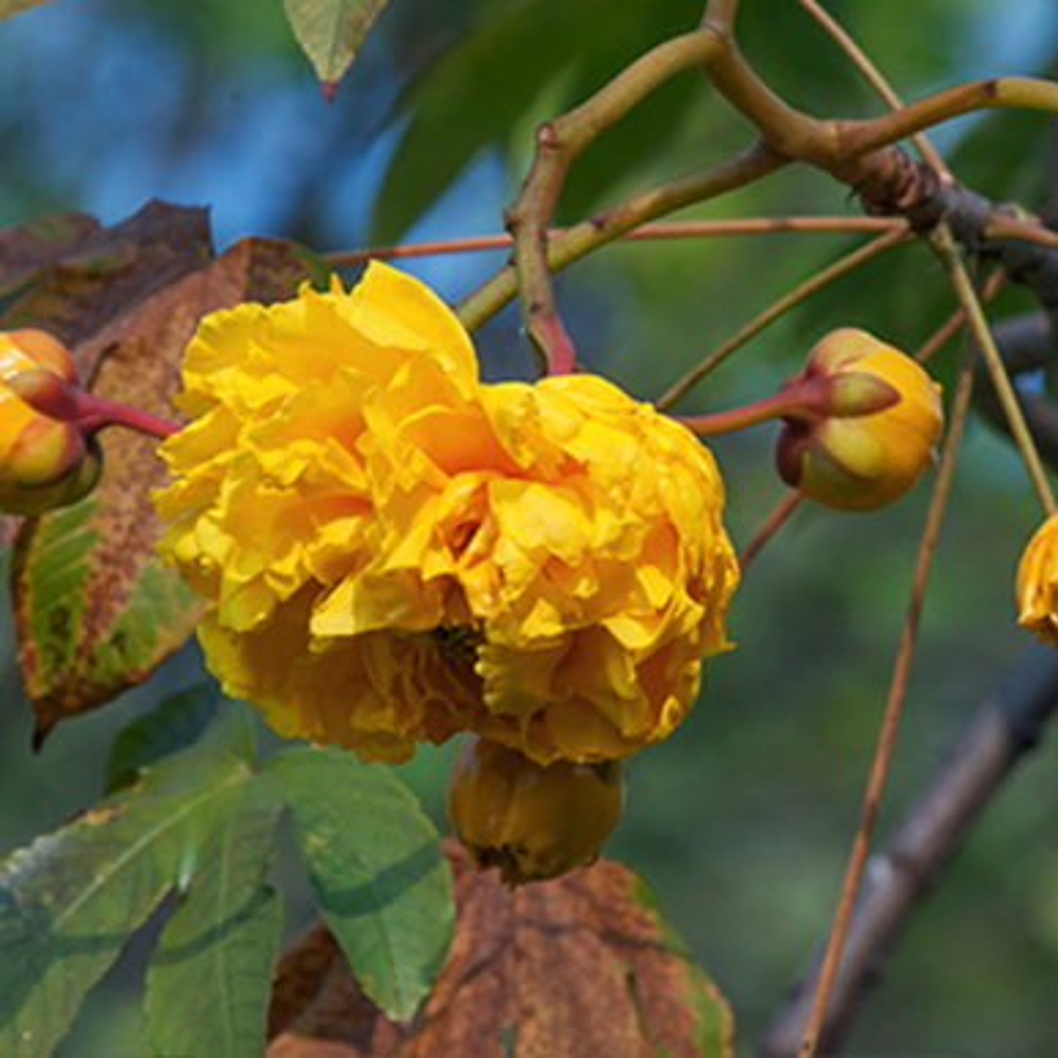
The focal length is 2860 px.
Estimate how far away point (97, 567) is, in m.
0.543
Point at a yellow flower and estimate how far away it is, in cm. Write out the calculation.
Position in the image: (436, 534)
Opposite edges: (184, 430), (720, 649)
Size in pixels = √((720 - 184)² + (649 - 430)²) = 579 px
Actual size ≈ 8.4 cm
Depth = focal length × actual size / size in pixels = 2860 × 8.4 / 579 = 41.5 cm
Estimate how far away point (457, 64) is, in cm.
72.0
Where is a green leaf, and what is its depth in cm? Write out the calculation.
Position in the image: (370, 870)
Opposite edges: (321, 750), (422, 999)
Size in pixels = √((422 - 321)² + (999 - 750)²) = 269 px
Actual size ≈ 5.0 cm
Depth = focal length × actual size / size in pixels = 2860 × 5.0 / 269 = 53.2 cm
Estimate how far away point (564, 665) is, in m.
0.421
